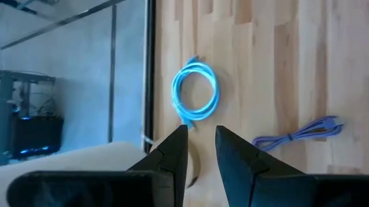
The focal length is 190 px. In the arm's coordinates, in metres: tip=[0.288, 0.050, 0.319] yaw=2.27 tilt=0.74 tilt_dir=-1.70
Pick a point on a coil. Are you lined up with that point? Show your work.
Coil: at (196, 94)
Spot straight below the gripper: (273, 137)
Gap right in the picture ≈ -0.172 m
Gap up in the picture ≈ 0.108 m
Picture right, in the arm's axes = (cos(yaw), sin(yaw)) = (cos(2.27), sin(2.27)) = (-0.644, 0.765)
Picture up, in the arm's axes = (-sin(yaw), cos(yaw)) = (-0.765, -0.644)
Move = gap right × picture right + gap up × picture up = -0.172 × (-0.644, 0.765) + 0.108 × (-0.765, -0.644) = (0.028, -0.201) m
New position = tip + move = (0.288, 0.050) + (0.028, -0.201) = (0.316, -0.151) m
Distance to move = √(0.028² + (-0.201)²) = 0.203 m
Lined up (within 0.02 m)? 0.203 ≥ 0.02, so no
